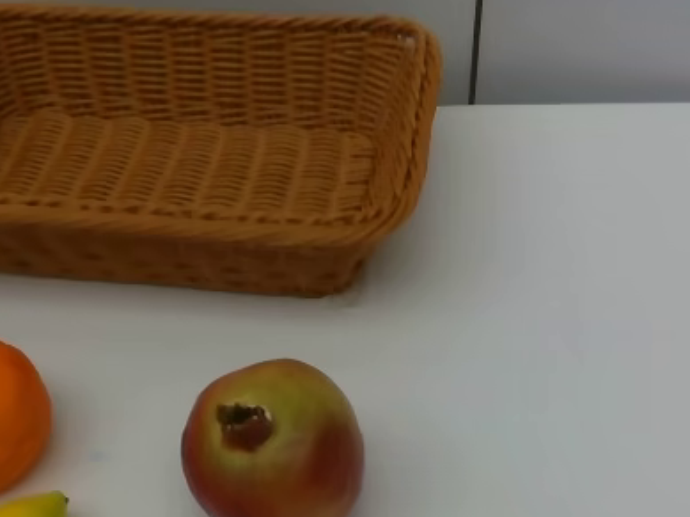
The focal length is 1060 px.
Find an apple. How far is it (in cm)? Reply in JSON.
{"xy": [272, 452], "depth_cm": 39.7}
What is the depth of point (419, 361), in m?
0.520
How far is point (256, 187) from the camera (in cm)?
62.0
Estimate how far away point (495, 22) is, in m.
0.649
